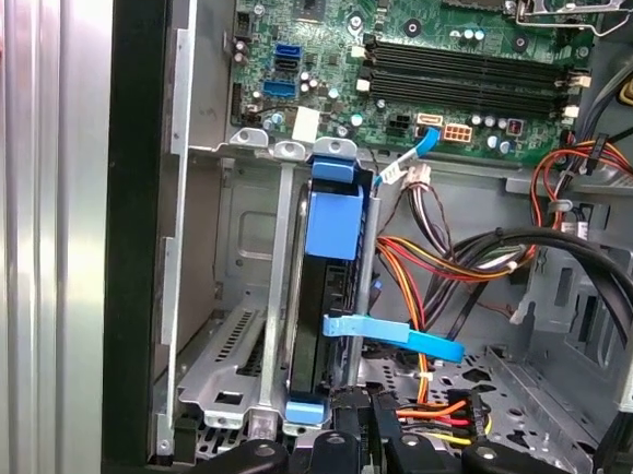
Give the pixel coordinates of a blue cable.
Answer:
(401, 335)

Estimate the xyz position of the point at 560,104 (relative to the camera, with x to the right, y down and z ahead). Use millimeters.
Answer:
(167, -91, 291)

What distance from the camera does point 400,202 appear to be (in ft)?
1.084

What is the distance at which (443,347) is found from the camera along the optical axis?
0.175 metres

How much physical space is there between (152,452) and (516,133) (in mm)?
295

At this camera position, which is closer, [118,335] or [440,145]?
[118,335]

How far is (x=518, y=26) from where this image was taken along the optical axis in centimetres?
29.8

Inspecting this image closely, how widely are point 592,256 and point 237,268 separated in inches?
9.54

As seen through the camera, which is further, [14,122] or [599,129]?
[14,122]

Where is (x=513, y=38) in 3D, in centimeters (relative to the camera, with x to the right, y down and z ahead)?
(13.7, -13.8, 29.9)

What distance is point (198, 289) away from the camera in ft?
0.942

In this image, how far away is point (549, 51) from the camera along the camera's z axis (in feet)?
0.985

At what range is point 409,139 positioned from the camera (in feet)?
1.024

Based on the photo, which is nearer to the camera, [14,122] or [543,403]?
[543,403]

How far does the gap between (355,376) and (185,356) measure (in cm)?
11.2

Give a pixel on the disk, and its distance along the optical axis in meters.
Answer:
(329, 300), 0.188 meters

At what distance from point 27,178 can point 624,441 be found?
42.9 cm

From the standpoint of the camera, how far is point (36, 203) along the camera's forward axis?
1.142 ft

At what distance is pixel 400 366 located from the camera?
291mm
